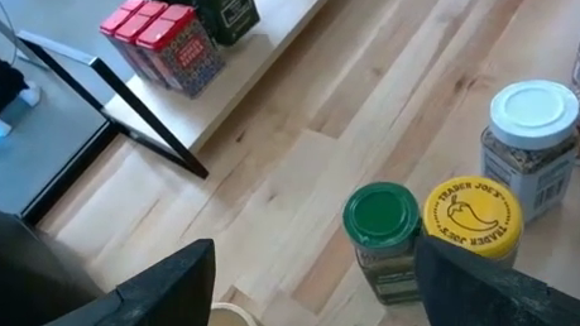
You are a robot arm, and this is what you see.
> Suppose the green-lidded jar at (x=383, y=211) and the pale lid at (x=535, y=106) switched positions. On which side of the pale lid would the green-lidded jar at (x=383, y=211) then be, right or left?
right
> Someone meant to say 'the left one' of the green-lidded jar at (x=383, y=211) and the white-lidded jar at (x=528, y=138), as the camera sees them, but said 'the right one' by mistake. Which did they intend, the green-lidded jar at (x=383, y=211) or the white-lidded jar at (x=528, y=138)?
the green-lidded jar
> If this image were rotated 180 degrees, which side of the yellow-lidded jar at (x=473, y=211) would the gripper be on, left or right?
right
